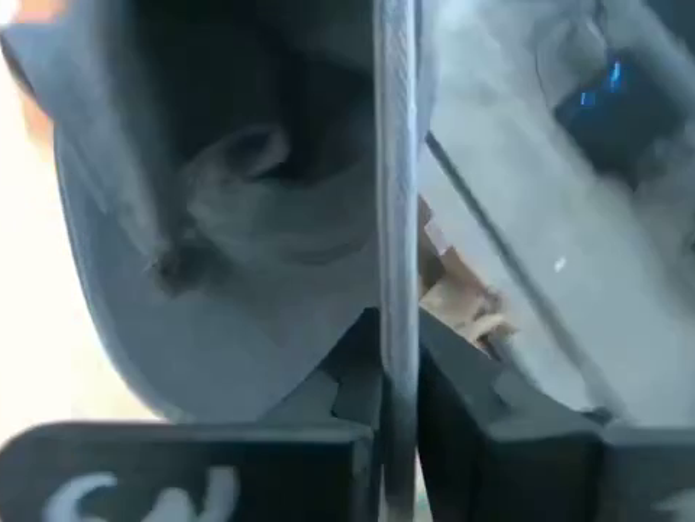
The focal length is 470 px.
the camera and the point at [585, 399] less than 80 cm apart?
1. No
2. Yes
1.
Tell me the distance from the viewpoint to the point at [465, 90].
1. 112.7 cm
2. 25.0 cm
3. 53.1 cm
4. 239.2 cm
4.
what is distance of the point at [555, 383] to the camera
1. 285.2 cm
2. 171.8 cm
2.
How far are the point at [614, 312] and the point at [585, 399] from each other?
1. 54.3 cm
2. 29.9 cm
1.
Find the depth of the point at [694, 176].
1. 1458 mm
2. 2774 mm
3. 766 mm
2.
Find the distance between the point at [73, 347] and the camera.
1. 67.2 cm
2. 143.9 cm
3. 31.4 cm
3.
